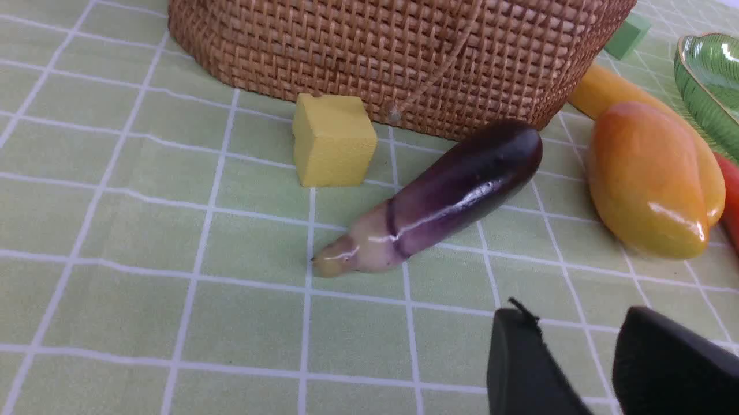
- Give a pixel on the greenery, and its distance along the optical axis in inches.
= Greenery not found
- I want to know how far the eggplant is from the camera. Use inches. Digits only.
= 9.9
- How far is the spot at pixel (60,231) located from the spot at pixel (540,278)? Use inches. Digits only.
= 9.2
